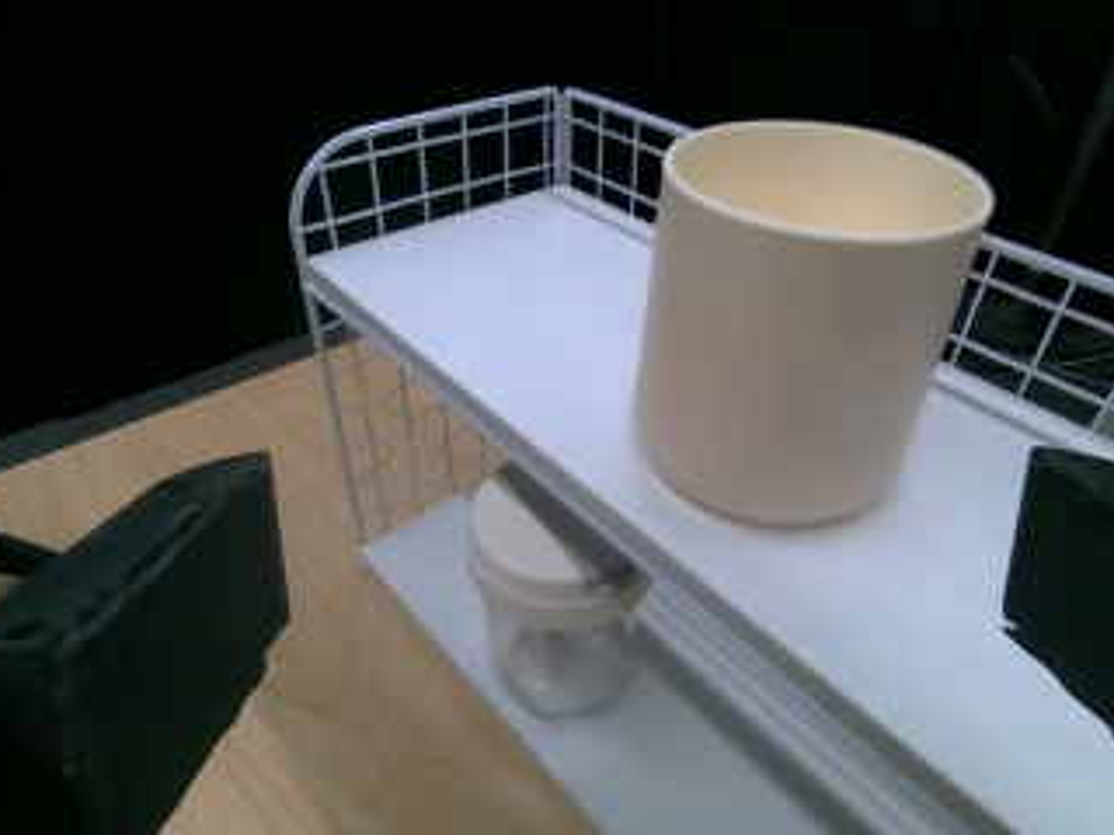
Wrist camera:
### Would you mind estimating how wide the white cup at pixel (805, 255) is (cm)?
approximately 7.3 cm

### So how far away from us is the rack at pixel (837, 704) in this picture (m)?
approximately 0.176 m

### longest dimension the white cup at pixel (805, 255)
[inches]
approximately 4.6 in

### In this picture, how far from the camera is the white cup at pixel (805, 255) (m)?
approximately 0.164 m

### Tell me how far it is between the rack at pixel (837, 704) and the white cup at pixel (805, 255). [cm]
approximately 10.4 cm

